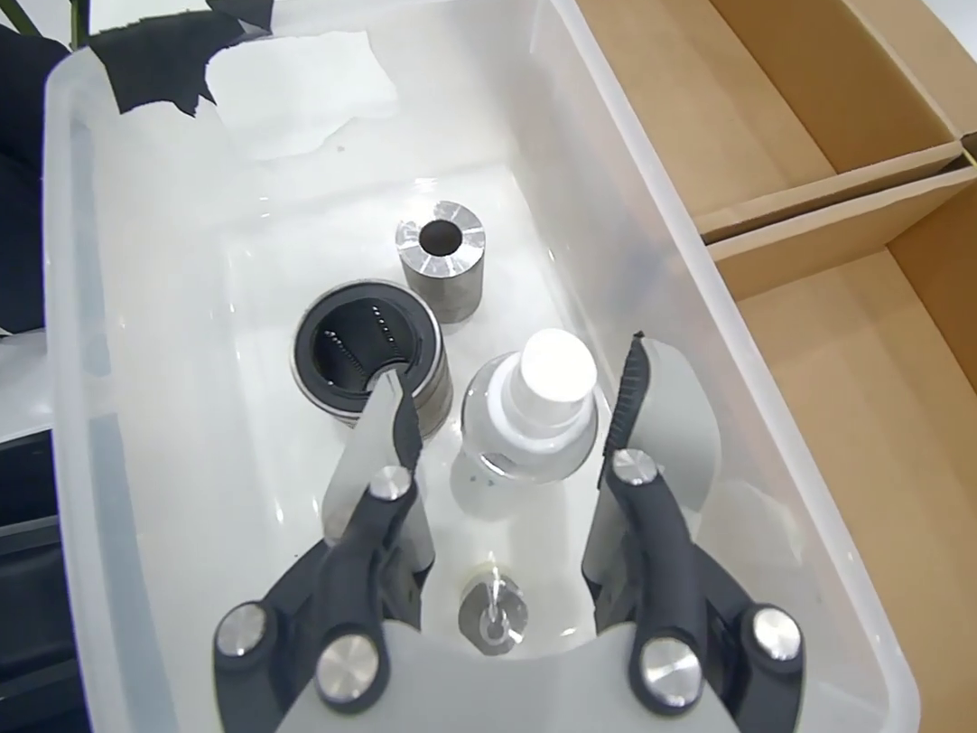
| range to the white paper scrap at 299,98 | 18.1cm. |
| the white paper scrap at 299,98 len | 7.0cm. |
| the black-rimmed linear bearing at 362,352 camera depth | 18.6cm. |
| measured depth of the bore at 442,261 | 18.0cm. |
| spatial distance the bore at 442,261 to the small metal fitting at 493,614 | 15.4cm. |
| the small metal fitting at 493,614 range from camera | 18.6cm. |
